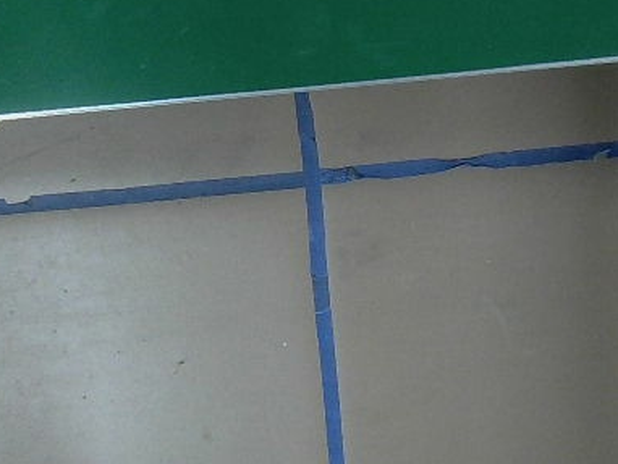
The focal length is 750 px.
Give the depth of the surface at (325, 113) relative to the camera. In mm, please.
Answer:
460 mm
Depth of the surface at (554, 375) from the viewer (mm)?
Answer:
480 mm
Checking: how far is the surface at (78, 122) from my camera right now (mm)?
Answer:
462 mm
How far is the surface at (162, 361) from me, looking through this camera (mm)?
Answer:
482 mm
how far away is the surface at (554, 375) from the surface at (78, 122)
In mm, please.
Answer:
341 mm
